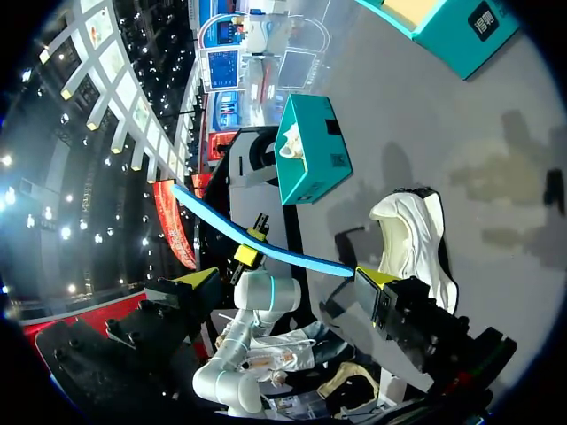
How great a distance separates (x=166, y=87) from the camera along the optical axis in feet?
17.78

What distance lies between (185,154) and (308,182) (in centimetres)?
792.6

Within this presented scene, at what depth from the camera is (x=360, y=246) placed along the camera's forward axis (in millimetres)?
510

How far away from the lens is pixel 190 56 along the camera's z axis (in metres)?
5.65

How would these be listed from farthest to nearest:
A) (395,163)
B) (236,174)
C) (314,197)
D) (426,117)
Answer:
(236,174), (314,197), (395,163), (426,117)

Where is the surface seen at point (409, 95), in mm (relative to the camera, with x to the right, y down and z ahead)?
(238, -211, 262)

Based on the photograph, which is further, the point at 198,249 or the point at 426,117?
the point at 198,249

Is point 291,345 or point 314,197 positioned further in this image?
point 291,345

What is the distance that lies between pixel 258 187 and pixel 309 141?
7.917 feet

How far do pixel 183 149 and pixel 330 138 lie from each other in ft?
26.48

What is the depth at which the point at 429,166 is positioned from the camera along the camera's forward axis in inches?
10.22

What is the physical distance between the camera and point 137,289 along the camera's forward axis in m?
4.21

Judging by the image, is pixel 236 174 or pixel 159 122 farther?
pixel 159 122

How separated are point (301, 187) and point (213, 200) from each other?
236.8 centimetres

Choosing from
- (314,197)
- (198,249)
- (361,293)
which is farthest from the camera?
(198,249)

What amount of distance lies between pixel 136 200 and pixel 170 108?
396.5 cm

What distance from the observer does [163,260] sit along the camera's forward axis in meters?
5.50

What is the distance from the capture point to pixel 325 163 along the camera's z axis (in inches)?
19.63

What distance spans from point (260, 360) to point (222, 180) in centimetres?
244.8

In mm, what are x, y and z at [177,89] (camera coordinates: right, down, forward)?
(-4665, -4842, 5908)

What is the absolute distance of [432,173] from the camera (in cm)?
25.5

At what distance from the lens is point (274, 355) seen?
1.04 metres

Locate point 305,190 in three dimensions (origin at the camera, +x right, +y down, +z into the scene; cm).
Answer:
(6.1, -4.4, 63.7)
